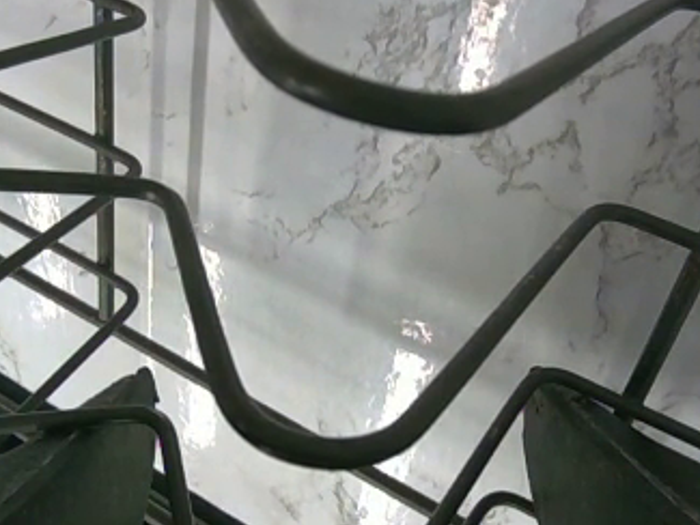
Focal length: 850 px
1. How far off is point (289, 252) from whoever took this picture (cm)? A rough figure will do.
18 centimeters
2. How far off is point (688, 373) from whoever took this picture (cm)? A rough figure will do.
15 centimeters
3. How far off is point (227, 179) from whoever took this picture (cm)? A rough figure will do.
18 centimeters
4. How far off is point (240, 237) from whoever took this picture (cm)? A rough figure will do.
19 centimeters
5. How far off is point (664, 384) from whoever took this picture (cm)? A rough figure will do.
15 centimeters
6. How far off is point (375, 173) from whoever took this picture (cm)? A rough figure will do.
16 centimeters
